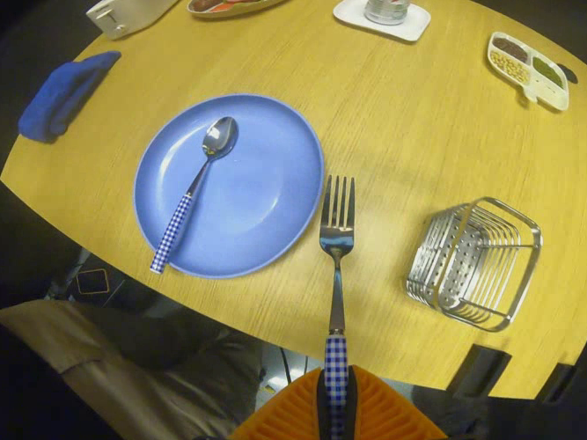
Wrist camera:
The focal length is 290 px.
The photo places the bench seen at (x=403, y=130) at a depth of 29.5 centimeters.
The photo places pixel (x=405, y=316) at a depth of 26.3 centimeters.
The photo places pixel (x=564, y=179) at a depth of 26.9 centimeters.
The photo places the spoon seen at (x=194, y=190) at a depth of 28.1 centimeters.
